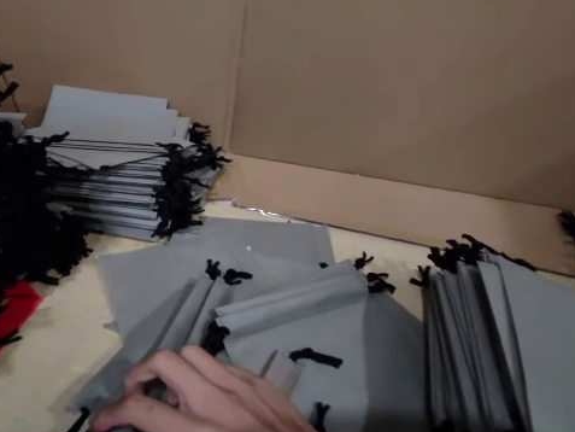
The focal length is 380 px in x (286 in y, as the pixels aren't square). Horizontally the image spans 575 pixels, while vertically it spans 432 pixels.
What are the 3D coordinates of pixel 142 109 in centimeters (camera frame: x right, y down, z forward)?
(-21.6, -21.4, 52.5)

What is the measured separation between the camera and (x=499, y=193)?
2.229 feet

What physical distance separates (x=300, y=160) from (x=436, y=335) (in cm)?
40.1

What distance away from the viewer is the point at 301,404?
1.082 feet

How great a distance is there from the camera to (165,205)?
433mm

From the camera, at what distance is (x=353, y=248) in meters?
0.510

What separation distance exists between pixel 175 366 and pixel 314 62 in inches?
21.22

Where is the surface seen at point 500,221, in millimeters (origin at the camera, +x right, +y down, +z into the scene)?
(291, 6, 609)

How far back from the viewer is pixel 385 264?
1.627ft

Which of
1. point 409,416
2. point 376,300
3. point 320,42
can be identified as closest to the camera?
point 409,416

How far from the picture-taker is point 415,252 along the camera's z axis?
1.724ft

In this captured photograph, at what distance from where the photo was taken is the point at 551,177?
2.156ft

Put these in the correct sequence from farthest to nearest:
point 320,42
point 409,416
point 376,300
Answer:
1. point 320,42
2. point 376,300
3. point 409,416

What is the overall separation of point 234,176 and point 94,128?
236 millimetres

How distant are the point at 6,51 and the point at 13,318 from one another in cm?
46.4

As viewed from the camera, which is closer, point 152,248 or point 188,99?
point 152,248

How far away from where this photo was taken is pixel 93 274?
40.0 cm

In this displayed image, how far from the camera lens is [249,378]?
282mm

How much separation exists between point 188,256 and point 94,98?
0.345 meters

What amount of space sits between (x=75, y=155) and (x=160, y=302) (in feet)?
0.767

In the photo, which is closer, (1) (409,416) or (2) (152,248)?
(1) (409,416)

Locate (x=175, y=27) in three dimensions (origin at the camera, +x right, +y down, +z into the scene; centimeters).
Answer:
(-15.0, -34.8, 47.1)
